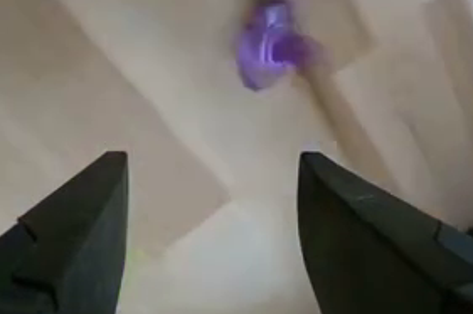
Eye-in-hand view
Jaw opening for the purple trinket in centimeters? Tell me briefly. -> In reality, the purple trinket is 1.8cm wide.
